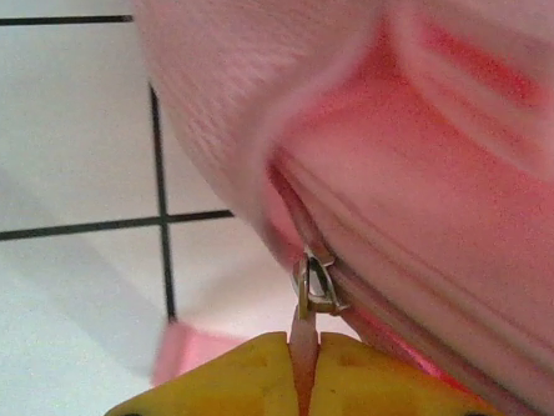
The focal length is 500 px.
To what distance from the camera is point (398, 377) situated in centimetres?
7.5

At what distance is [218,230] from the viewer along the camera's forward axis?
217mm

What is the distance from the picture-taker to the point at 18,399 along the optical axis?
19.1 centimetres

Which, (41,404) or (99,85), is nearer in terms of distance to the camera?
(41,404)

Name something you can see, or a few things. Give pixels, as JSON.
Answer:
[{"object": "metal zip slider", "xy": [315, 286]}]

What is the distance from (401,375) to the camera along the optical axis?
76 millimetres

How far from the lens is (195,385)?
0.074m

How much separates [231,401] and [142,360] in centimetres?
14.0

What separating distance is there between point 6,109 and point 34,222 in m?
0.053

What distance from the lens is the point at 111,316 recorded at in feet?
0.666

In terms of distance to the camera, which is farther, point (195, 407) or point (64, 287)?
point (64, 287)

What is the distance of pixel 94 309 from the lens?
203 mm

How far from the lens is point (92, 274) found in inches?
8.09

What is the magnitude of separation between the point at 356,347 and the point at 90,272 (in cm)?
15.1

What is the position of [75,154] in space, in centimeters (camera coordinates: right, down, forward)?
(-8.7, -2.3, 21.4)

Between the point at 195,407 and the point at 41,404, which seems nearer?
the point at 195,407

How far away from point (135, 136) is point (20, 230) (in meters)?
0.061

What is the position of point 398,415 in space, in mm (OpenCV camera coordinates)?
(17, 29, 70)
